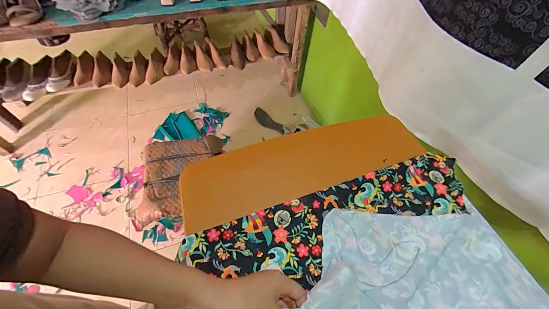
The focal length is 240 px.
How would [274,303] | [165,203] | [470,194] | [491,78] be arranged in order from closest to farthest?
[274,303], [491,78], [470,194], [165,203]

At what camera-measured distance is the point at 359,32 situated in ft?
2.650

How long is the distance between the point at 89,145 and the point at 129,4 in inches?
30.77

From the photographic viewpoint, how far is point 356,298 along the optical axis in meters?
0.342

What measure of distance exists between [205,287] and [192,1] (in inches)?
39.56

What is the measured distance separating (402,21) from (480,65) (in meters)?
0.228

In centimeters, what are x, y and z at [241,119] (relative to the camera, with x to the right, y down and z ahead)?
(-18.7, -20.2, 139.5)

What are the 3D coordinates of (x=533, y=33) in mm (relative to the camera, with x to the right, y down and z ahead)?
(406, -190, 382)

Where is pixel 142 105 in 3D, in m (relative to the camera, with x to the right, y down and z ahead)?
(-0.756, -0.284, 1.397)

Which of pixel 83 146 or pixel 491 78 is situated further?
pixel 83 146

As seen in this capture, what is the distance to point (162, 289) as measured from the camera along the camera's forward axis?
274mm

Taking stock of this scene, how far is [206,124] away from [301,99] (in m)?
0.558

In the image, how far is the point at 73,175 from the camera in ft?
3.848

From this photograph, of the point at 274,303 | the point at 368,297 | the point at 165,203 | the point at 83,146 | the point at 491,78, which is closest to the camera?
the point at 274,303

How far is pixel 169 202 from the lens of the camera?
850 millimetres

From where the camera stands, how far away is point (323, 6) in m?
1.017

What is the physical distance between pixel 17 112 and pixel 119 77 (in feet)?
2.126

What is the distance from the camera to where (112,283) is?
0.894 feet

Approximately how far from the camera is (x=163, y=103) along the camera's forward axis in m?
1.416

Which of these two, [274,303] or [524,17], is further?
[524,17]

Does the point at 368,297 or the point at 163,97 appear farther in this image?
the point at 163,97

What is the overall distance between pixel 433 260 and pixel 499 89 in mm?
341

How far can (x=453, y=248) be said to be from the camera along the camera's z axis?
39.5cm
